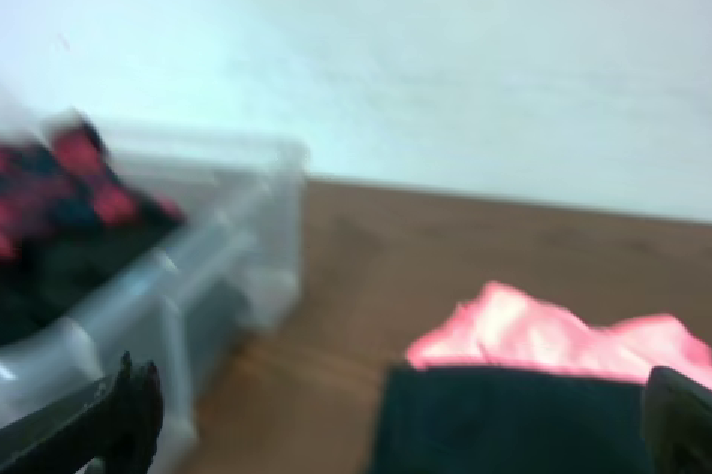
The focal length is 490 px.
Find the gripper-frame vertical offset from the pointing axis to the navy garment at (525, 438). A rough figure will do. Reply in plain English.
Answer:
According to the wrist camera, the navy garment at (525, 438) sits relative to the claw's center line at 13 cm down.
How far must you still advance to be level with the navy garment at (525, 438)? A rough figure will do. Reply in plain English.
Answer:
Counting only the direction the gripper points, the navy garment at (525, 438) is ahead of the jaw tips by 11 cm.
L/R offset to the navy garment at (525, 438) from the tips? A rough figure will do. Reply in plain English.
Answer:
Measured left/right from the fingertips, the navy garment at (525, 438) sits 6 cm to the right.
